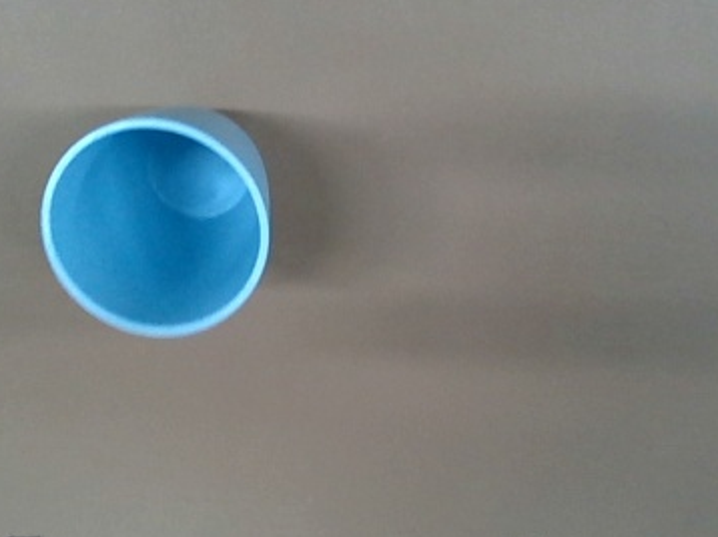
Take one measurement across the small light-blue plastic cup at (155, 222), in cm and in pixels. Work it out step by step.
Actual size ~ 8.2 cm
Opposite edges: (155, 111), (155, 335)
Size in the image = 335 - 111 = 224 px
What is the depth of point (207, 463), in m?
0.418
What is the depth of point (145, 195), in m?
0.356
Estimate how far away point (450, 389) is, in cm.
40.3
